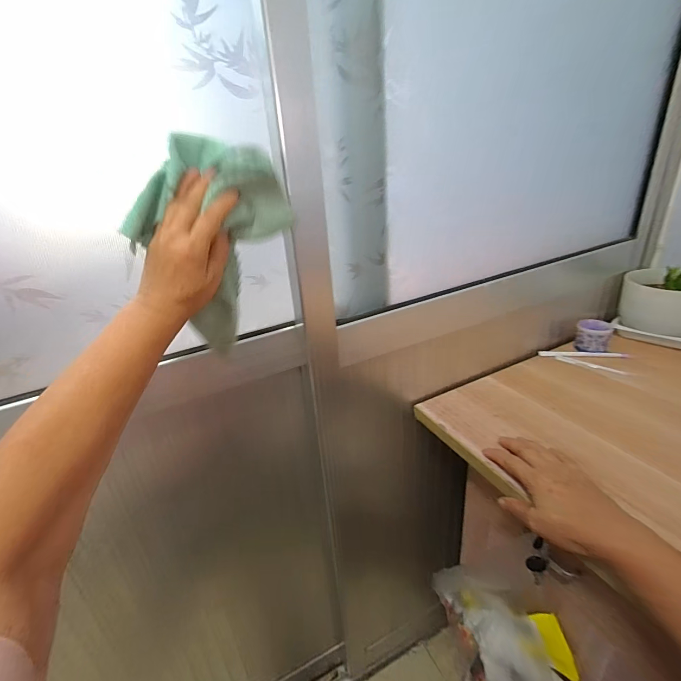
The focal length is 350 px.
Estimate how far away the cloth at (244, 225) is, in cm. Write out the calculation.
Edge pixels: (268, 155), (189, 321)
Actual span ≈ 20.3 cm
Span in pixels = √((268 - 189)² + (321 - 155)²) = 184 px
Distance = focal length · actual span / span in pixels = 350 · 20.3 / 184 = 38.6 cm
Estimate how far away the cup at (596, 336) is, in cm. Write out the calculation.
Edge pixels: (575, 335), (612, 335)
Actual span ≈ 7.1 cm
Span in pixels = 612 - 575 = 37 px
Distance = focal length · actual span / span in pixels = 350 · 7.1 / 37 = 67.2 cm
